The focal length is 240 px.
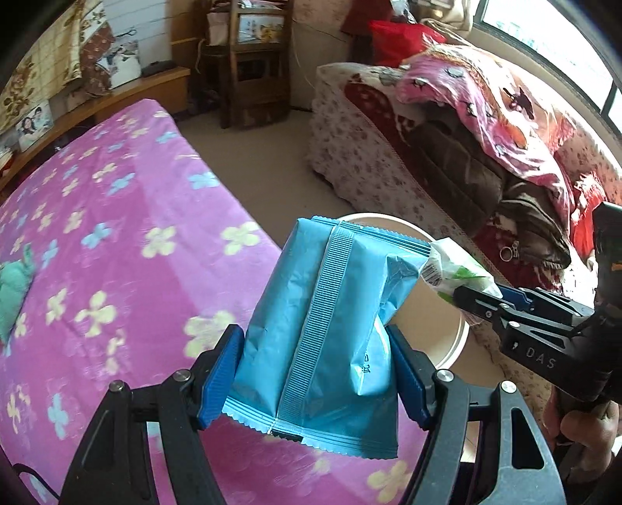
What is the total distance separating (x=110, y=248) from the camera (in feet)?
0.597

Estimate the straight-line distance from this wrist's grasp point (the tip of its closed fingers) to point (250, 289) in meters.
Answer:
0.075

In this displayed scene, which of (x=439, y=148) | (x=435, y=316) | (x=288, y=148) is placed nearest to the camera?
(x=435, y=316)

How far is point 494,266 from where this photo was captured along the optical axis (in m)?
0.452

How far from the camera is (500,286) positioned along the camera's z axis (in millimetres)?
157

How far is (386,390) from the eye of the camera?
8.5 centimetres

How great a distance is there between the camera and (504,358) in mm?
586

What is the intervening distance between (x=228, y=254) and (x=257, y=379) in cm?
13.2

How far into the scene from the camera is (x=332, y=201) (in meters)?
0.909

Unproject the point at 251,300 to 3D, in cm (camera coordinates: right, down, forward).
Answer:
(-4.6, 2.6, 18.1)

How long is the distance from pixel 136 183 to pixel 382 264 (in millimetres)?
309

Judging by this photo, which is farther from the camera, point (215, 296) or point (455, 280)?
point (215, 296)

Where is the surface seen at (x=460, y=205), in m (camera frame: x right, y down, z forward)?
(0.345, -0.141, 0.457)

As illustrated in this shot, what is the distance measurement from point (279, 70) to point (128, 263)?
1416 millimetres

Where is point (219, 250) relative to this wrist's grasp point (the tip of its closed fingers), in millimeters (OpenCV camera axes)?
(-80, -50, 71)

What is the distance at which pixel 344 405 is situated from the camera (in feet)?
0.270

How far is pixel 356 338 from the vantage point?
0.297 ft

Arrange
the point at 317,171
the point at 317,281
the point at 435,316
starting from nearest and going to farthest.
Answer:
1. the point at 317,281
2. the point at 435,316
3. the point at 317,171

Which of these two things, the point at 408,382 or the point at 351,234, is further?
the point at 351,234

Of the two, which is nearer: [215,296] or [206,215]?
[215,296]

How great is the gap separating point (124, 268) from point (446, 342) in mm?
427

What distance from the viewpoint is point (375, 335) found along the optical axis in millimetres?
95

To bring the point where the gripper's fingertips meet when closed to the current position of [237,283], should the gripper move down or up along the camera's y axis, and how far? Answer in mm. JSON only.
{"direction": "up", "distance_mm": 22}

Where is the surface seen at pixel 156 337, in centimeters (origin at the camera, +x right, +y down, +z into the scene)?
(-11.9, 5.4, 15.0)

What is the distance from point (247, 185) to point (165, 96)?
2.551 feet

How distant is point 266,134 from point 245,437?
1.332 m

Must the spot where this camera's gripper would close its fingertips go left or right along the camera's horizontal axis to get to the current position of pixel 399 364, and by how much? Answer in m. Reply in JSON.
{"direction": "right", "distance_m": 0.037}
